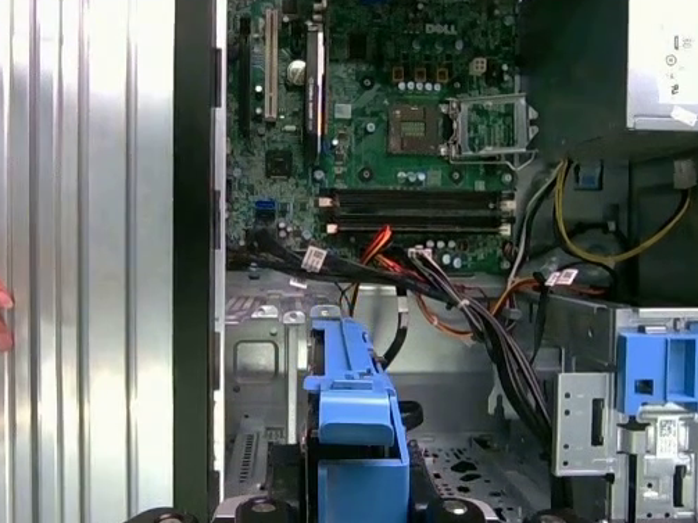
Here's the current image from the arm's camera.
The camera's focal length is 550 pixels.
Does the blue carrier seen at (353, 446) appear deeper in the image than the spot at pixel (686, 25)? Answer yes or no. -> No.
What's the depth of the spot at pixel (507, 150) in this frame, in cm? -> Around 44.3 cm.
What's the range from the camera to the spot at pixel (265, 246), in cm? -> Depth: 40.3 cm.
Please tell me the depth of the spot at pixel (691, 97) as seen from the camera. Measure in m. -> The spot at pixel (691, 97) sits about 0.336 m away.
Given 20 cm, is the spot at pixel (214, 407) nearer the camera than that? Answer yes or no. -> No.
